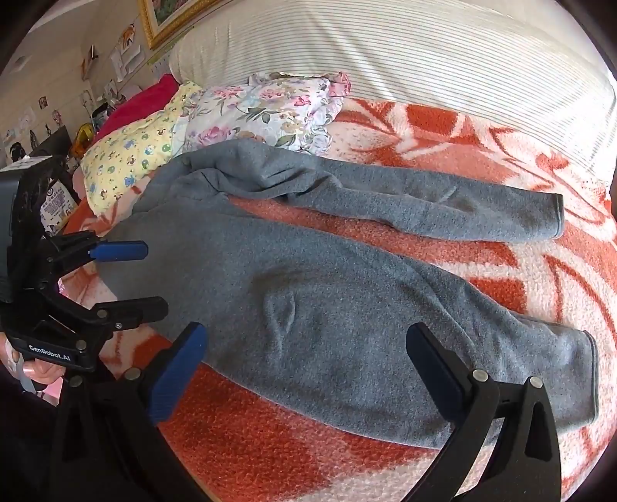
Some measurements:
3D dist the point at column 429, row 174 to the point at column 380, row 416 (m): 0.315
which nearer the point at column 293, row 114 vs the point at column 439, row 356: point at column 439, row 356
the point at column 178, row 317 camera range (m): 0.264
closer to viewer the point at column 380, row 416 vs the point at column 247, row 302: point at column 380, row 416
distance between the point at column 293, row 114 and the point at column 247, row 302 (m): 0.397
the point at column 429, row 174 distance to camera (m): 0.304
